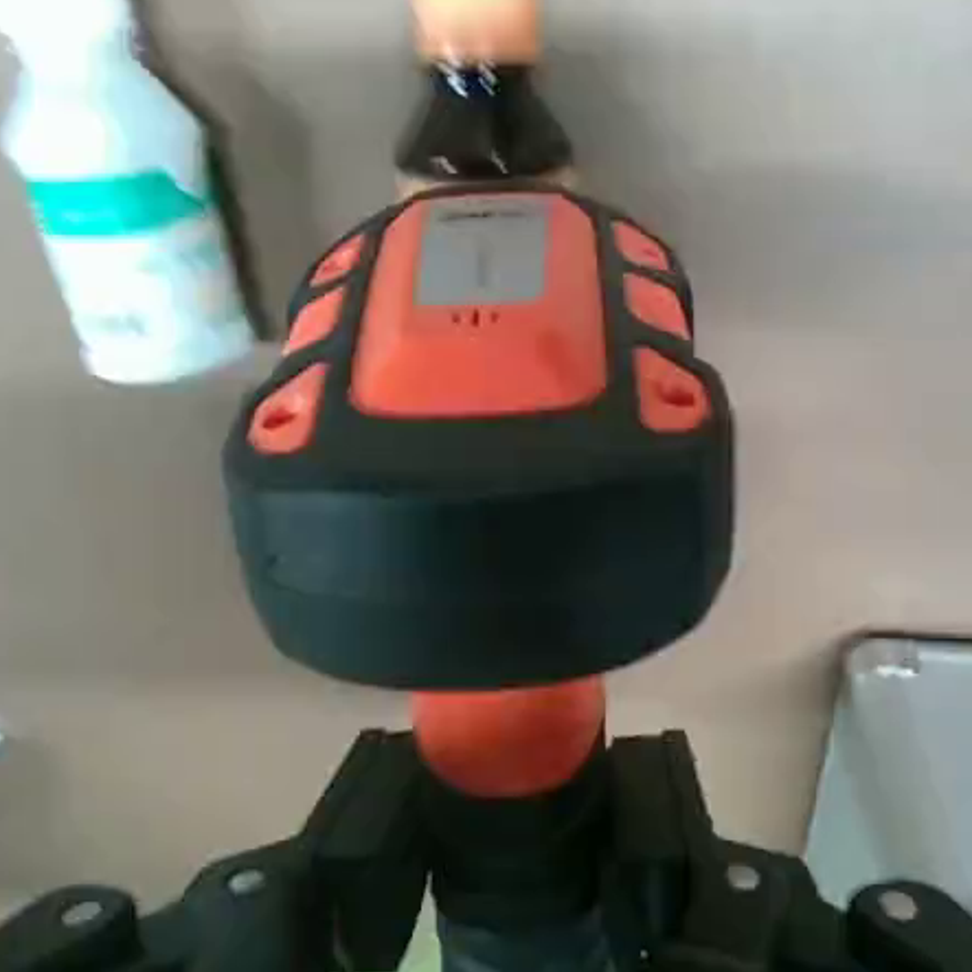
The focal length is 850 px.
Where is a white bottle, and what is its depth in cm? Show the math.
Position in the image: (104, 148)
Endpoints: (30, 195), (202, 129)
Size in pixels = √((202 - 30)² + (195 - 129)²) = 184 px
Actual size ≈ 4.4 cm
Distance from the camera = focal length × actual size / size in pixels = 850 × 4.4 / 184 = 20.3 cm
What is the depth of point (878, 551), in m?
0.283
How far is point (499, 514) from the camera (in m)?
0.080
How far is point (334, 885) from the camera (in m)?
0.107
